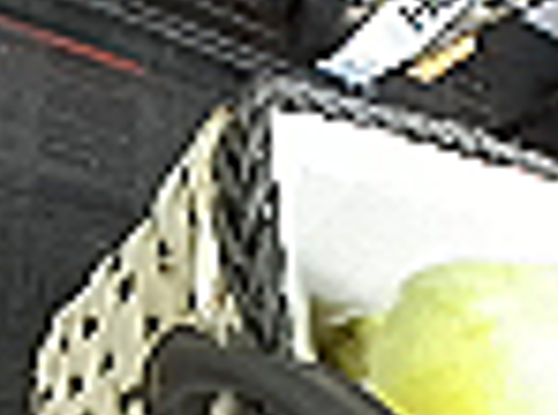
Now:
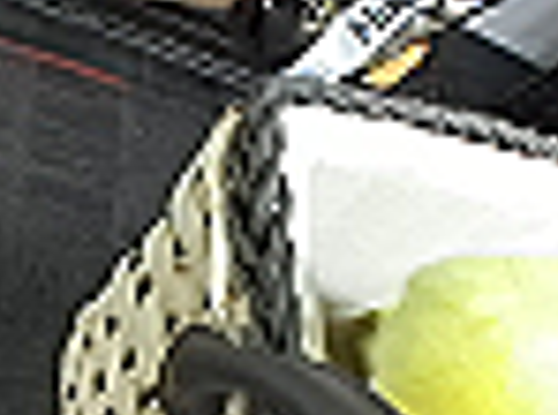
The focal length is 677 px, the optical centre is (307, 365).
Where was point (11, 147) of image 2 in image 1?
[19, 142]
